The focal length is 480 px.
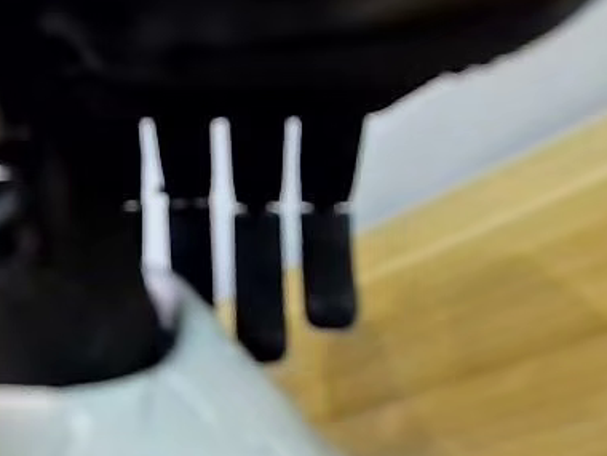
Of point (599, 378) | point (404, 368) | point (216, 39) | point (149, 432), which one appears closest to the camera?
point (216, 39)

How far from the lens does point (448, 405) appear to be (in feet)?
0.671

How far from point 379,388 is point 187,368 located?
0.619 ft

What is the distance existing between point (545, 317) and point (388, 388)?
77 mm

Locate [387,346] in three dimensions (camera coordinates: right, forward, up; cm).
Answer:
(4.0, 24.6, -5.8)

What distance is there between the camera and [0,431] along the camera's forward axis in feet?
0.191

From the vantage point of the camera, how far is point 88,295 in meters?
0.059

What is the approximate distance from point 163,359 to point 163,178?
3.6 cm

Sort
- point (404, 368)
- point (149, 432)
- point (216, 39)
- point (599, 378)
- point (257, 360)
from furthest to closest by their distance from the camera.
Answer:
point (404, 368) > point (599, 378) > point (257, 360) > point (149, 432) > point (216, 39)

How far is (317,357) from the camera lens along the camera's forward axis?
25.9cm

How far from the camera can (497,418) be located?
17.9cm

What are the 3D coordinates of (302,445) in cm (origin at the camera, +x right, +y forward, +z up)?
(0.0, 8.9, -3.9)

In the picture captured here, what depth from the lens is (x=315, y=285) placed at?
117mm

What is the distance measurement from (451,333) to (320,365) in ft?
0.222

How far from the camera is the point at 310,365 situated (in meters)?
0.261

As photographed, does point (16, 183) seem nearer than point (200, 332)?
Yes

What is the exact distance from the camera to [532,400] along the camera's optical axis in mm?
180

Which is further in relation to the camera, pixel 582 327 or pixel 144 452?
pixel 582 327

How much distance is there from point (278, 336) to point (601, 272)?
0.540 ft

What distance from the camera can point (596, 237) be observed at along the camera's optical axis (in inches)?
8.59

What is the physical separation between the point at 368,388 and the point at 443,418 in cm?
5.8

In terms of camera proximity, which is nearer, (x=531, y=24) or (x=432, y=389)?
(x=531, y=24)

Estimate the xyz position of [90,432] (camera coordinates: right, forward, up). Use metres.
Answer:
(-0.030, 0.066, -0.029)
